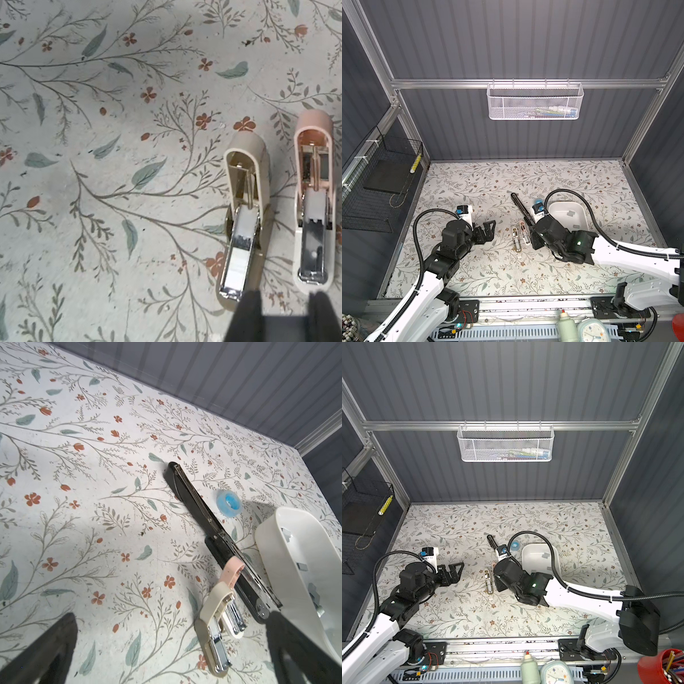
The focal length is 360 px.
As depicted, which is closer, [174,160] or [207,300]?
[207,300]

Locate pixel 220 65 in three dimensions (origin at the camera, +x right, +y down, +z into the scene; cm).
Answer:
(4.2, -8.5, 30.4)

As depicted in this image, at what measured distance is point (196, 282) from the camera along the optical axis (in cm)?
26.9

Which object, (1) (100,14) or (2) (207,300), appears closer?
(2) (207,300)

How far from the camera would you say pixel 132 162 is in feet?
1.038

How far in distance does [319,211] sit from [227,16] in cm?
18.8

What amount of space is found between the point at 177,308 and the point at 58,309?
8.9 centimetres

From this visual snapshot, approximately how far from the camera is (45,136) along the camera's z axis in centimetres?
36.0

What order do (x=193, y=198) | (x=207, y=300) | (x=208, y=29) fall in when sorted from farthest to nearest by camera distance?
1. (x=208, y=29)
2. (x=193, y=198)
3. (x=207, y=300)

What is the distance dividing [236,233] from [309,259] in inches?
1.96

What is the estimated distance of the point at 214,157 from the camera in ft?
0.937

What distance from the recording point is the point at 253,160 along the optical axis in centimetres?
20.0

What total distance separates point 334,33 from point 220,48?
0.100 meters

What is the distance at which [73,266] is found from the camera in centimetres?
31.4

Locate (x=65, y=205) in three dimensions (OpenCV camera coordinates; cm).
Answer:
(-7.6, 2.2, 33.2)

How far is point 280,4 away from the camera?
0.962 feet

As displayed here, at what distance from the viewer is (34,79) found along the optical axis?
38.5 centimetres

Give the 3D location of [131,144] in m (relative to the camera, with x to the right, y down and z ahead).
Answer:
(-0.028, -0.022, 0.321)

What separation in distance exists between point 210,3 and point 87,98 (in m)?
0.136

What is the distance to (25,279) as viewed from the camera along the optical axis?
0.329 m

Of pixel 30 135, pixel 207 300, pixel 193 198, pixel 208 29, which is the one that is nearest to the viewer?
pixel 207 300

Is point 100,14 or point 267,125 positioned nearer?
point 267,125

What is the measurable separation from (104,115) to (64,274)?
11.9 centimetres
